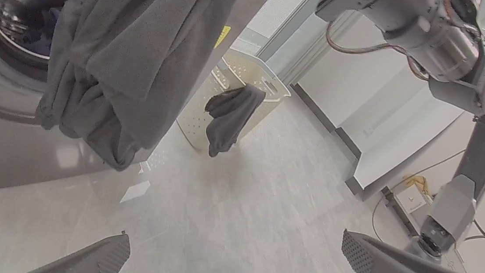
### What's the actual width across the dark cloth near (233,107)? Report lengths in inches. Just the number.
5.7

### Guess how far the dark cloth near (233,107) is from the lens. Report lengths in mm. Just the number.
723

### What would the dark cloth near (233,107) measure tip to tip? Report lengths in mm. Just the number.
219

